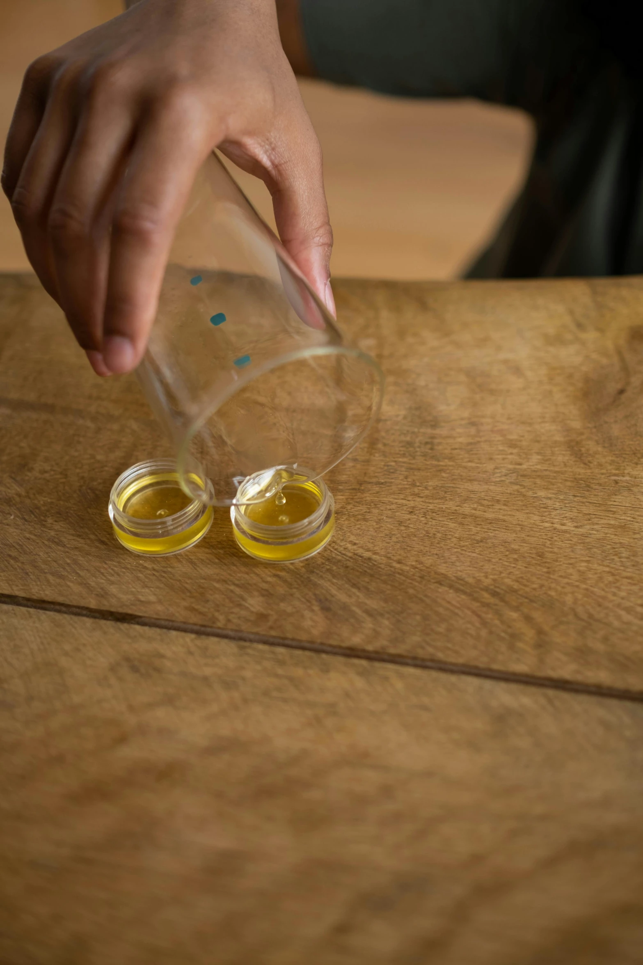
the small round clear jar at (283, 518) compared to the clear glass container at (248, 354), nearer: the clear glass container
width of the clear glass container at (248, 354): 6.1 cm
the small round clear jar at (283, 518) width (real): 3.5 cm
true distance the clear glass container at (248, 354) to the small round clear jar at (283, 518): 8.1 cm
